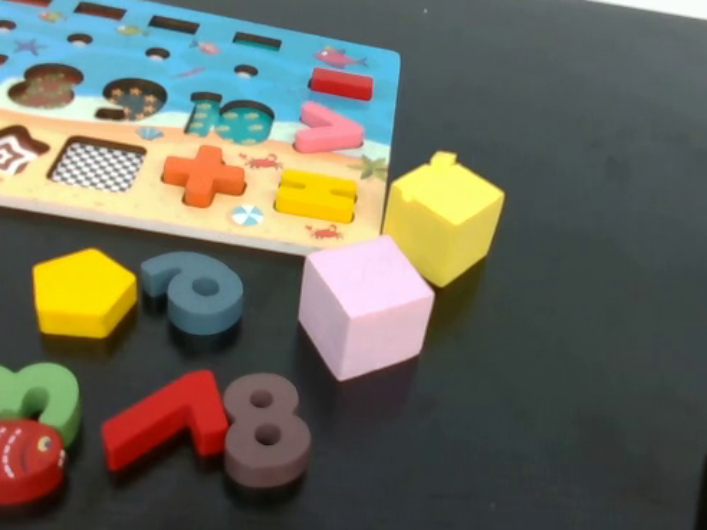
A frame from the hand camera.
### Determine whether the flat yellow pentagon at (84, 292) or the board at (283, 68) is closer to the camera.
flat yellow pentagon

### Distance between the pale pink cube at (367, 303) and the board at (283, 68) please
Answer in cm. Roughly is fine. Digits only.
19

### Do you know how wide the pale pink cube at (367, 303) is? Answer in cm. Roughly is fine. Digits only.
5

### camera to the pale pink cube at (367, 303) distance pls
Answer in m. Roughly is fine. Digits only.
0.27

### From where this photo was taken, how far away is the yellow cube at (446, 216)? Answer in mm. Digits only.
307

